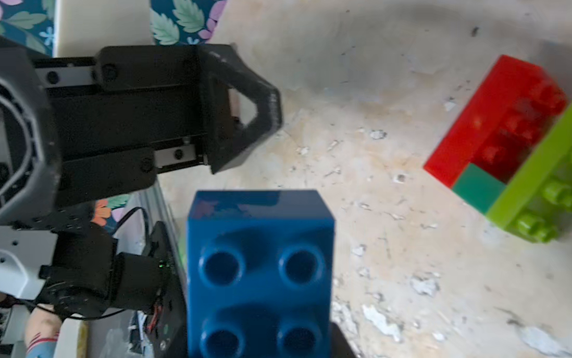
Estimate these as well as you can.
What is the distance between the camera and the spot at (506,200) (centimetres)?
about 16.3 centimetres

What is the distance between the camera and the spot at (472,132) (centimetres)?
about 18.0 centimetres

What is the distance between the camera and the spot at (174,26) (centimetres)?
about 63.5 centimetres

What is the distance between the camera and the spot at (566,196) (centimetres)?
about 15.8 centimetres

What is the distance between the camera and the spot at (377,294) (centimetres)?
about 23.3 centimetres

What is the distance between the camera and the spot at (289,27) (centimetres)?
about 39.7 centimetres

